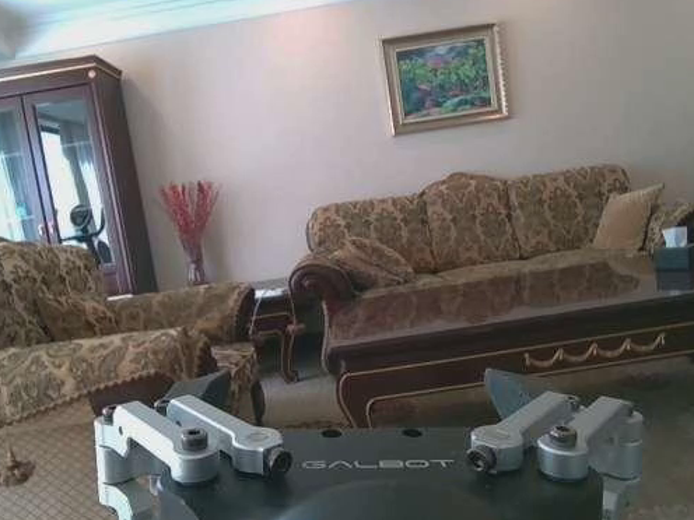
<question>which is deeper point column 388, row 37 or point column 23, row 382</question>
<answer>Point column 388, row 37</answer>
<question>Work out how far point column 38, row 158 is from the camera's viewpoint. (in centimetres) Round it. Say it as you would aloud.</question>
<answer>Three hundred thirty-three centimetres</answer>
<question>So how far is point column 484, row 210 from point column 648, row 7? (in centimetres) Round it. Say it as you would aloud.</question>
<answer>One hundred seventy-nine centimetres</answer>
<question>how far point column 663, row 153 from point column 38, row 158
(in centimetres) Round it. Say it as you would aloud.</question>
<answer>Four hundred nine centimetres</answer>
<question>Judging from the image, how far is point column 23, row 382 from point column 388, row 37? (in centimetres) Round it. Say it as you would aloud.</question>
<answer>Three hundred eleven centimetres</answer>
